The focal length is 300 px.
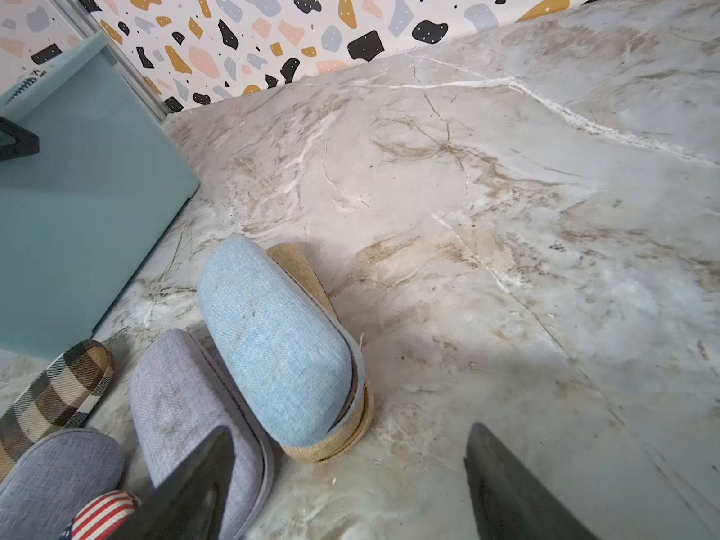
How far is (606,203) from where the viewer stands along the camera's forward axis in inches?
8.17

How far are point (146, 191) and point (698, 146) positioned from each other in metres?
0.507

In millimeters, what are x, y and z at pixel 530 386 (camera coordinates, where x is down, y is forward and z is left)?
(59, 168, -92)

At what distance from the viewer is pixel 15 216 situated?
260 mm

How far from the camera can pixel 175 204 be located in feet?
1.294

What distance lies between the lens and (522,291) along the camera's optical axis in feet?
0.644

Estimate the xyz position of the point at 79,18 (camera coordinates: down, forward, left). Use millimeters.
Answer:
(-445, 551, 533)

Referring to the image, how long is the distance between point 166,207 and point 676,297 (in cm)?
48.2

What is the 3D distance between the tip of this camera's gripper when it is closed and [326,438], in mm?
70

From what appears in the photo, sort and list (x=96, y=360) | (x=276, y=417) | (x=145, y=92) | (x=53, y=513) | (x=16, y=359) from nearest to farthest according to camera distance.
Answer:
(x=276, y=417) → (x=53, y=513) → (x=96, y=360) → (x=16, y=359) → (x=145, y=92)

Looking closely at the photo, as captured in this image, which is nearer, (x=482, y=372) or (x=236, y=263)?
(x=482, y=372)

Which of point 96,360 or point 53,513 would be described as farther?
point 96,360

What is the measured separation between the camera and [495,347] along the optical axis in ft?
0.605

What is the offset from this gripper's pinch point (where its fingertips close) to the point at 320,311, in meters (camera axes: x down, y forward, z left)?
(-0.029, 0.072, 0.020)

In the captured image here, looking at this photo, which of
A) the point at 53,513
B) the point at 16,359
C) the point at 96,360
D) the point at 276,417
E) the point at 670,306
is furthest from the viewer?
the point at 16,359

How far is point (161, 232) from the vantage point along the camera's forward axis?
1.262ft

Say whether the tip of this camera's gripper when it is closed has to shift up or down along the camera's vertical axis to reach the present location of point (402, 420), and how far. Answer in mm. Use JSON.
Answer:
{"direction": "down", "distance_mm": 33}

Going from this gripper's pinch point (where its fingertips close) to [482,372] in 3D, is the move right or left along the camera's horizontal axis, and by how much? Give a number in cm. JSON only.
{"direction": "right", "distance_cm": 7.4}

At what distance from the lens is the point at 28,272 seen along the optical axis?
10.78 inches

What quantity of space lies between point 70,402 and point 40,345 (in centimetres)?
9.8

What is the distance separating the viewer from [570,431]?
153mm

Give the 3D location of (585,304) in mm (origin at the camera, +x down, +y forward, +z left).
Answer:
(18, 180, -130)

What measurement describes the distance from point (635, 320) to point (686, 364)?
0.025 metres

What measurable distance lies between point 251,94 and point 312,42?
0.471 ft

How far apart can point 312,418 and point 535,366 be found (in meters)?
0.124

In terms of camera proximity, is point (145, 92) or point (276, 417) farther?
point (145, 92)

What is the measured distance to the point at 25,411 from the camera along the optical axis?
9.62 inches
